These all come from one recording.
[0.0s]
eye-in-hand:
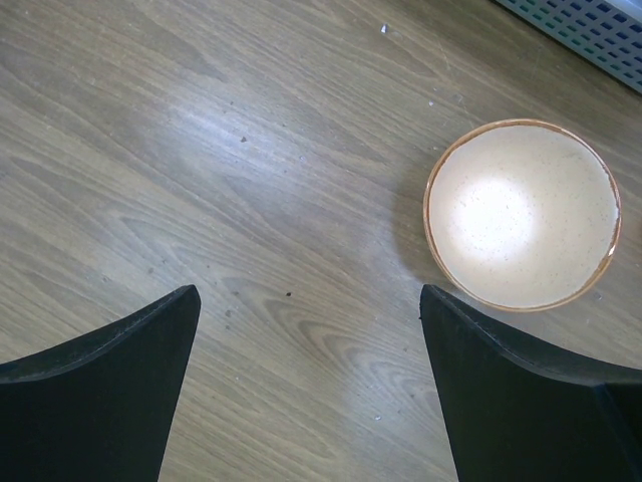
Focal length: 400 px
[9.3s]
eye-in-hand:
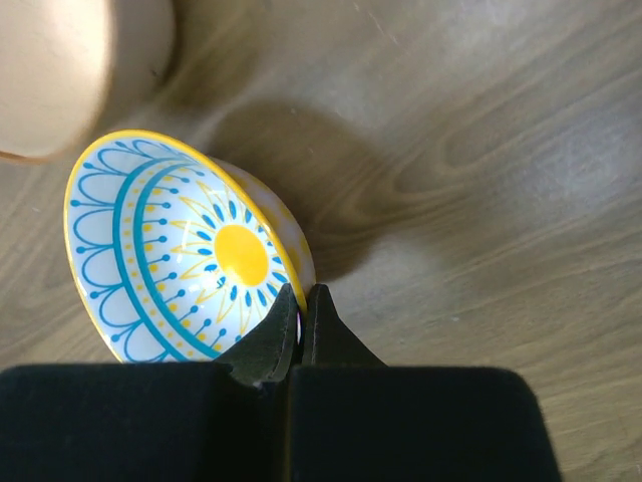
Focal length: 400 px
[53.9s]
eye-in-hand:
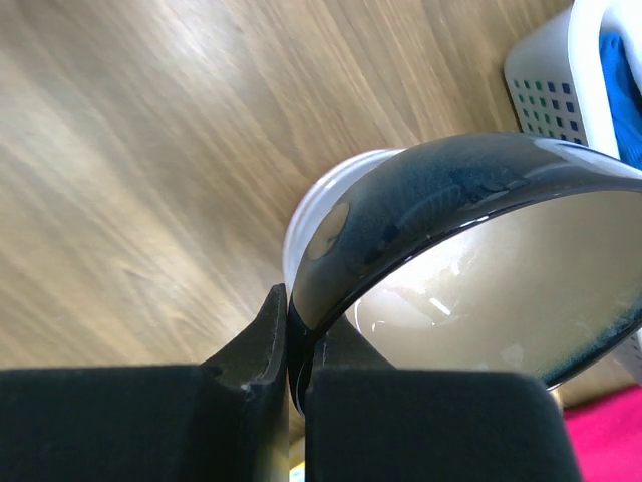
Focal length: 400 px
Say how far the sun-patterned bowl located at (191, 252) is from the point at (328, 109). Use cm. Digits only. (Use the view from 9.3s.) 9.6
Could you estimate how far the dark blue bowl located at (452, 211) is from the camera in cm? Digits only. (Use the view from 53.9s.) 8.3
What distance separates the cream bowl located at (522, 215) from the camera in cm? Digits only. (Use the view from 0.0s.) 27.7
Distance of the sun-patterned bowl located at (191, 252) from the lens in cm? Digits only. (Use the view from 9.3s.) 19.8
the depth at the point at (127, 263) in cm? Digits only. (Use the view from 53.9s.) 24.8
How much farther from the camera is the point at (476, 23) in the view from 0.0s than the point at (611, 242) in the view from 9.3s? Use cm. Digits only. 13.4
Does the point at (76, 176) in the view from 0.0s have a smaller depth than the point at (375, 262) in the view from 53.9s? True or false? False
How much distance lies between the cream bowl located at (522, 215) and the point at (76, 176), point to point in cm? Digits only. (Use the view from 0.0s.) 33.2
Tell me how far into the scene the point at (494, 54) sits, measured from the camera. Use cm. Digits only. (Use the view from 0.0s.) 28.7
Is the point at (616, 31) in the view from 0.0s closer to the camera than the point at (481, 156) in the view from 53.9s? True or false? False
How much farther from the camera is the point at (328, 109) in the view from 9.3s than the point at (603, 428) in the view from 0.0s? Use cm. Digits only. 11.8
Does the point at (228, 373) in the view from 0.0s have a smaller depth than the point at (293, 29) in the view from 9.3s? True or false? False
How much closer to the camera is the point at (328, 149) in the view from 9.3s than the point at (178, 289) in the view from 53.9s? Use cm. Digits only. 8.5
